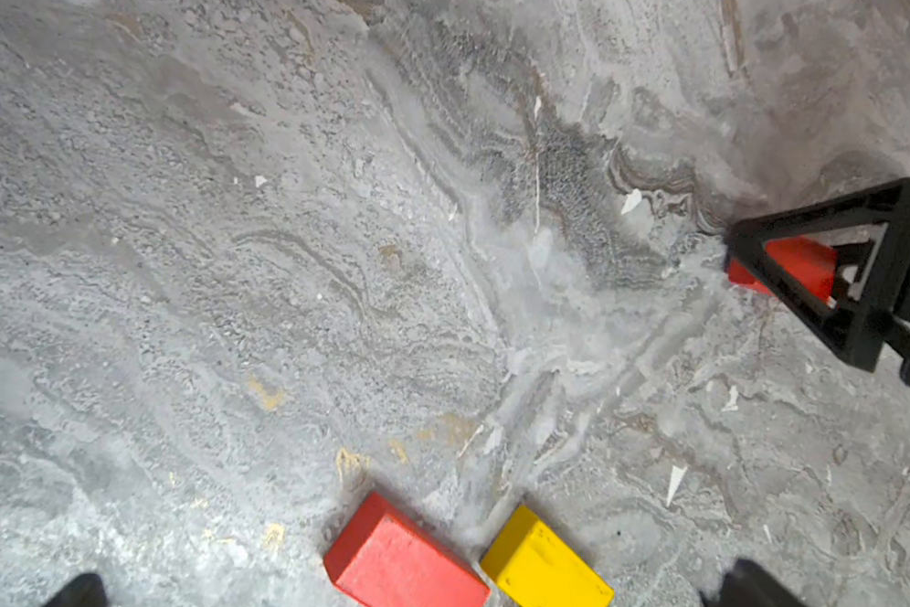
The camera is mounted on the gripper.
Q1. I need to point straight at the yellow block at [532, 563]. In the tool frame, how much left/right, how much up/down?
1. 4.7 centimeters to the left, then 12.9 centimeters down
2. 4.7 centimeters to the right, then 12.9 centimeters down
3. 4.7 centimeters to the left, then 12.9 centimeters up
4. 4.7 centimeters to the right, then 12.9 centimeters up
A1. 2

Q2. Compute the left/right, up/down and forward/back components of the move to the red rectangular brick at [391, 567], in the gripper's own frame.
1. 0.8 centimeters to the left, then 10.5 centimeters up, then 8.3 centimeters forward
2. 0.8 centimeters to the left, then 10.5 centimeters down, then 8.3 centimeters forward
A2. 2

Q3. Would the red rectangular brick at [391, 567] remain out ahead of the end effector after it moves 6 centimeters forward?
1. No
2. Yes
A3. 2

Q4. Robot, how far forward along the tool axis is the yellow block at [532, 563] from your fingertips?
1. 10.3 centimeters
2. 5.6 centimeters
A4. 1

